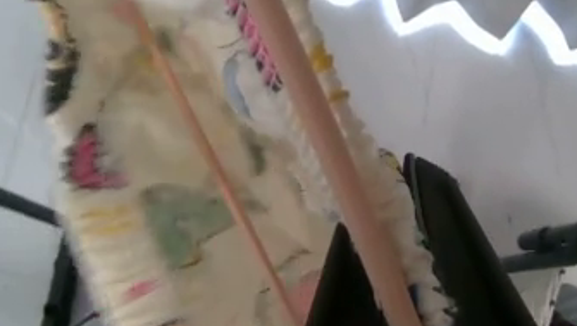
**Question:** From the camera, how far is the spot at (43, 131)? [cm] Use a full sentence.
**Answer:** Along the camera's viewing axis, the spot at (43, 131) is 107.1cm out.

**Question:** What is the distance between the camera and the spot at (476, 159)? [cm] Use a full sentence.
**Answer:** The camera sees the spot at (476, 159) at a depth of 112.2cm.

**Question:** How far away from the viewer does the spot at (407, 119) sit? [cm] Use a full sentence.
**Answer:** The range from the camera to the spot at (407, 119) is 112.5cm.

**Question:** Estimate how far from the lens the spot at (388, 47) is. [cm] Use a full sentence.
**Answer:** The camera sees the spot at (388, 47) at a depth of 114.0cm.

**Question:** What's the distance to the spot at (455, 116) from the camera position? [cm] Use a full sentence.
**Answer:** Measured from the camera, the spot at (455, 116) is 113.2cm away.

